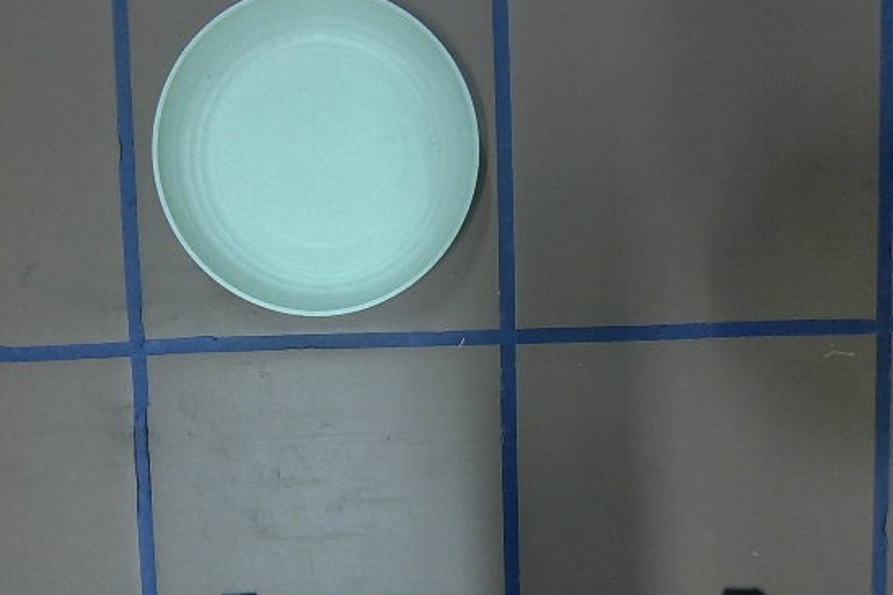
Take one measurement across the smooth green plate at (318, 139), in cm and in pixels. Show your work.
True span: about 19.9 cm
Edge pixels: (153, 149), (478, 149)
Span in pixels = 478 - 153 = 325 px
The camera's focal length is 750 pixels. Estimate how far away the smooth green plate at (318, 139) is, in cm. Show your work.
Distance from the camera = focal length * true span / span in pixels = 750 * 19.9 / 325 = 45.9 cm
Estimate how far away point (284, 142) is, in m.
0.481
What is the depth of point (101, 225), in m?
0.490
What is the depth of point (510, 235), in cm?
48.6
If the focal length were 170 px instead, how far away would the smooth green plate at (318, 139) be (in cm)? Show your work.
Distance from the camera = focal length * true span / span in pixels = 170 * 19.9 / 325 = 10.4 cm
